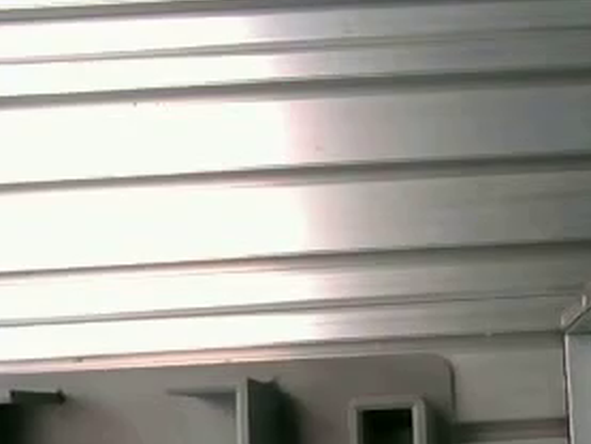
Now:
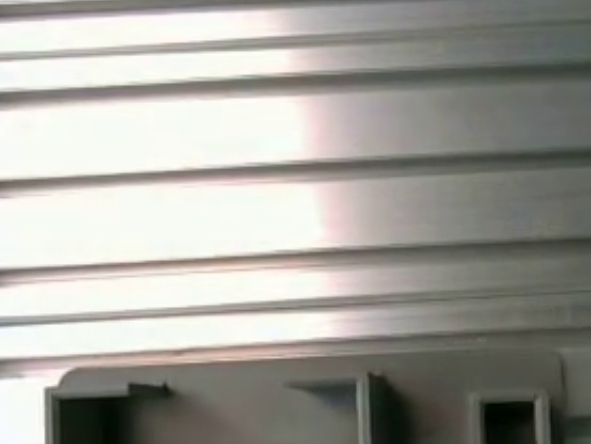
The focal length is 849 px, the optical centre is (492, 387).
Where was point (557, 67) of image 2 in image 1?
[450, 77]
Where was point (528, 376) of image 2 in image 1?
[409, 383]
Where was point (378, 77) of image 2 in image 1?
[273, 87]
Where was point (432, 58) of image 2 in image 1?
[325, 68]
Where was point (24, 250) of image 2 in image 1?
out of view
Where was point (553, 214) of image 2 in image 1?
[445, 222]
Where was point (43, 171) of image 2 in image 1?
out of view
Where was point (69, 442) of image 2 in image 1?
out of view
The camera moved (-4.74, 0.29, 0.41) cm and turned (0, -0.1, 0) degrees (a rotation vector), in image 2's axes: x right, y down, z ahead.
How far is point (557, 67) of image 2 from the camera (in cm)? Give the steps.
In image 1: (450, 77)
Lens distortion: small
Without the rotation = (450, 77) rotated by (0, 0.1, 0) degrees = (451, 77)
Shift in x = 451 − 557 = -106 px
Pixels from centre = 451 − 492 = -41 px
Depth = (focal length × move right − pixels from centre × move ahead) ÷ shift = (849 × (-4.74) − (-41) × 0.41) ÷ (-106) = (-4024.26 − (-16.81)) ÷ (-106) = -4007.45 ÷ (-106) = 37.8 cm
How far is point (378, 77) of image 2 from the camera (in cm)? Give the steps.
In image 1: (273, 87)
Lens distortion: small
Without the rotation = (273, 87) rotated by (0, 0.1, 0) degrees = (275, 87)
Shift in x = 275 − 378 = -103 px
Pixels from centre = 275 − 492 = -217 px
Depth = (focal length × move right − pixels from centre × move ahead) ÷ shift = (849 × (-4.74) − (-217) × 0.41) ÷ (-103) = (-4024.26 − (-88.97)) ÷ (-103) = -3935.29 ÷ (-103) = 38.2 cm
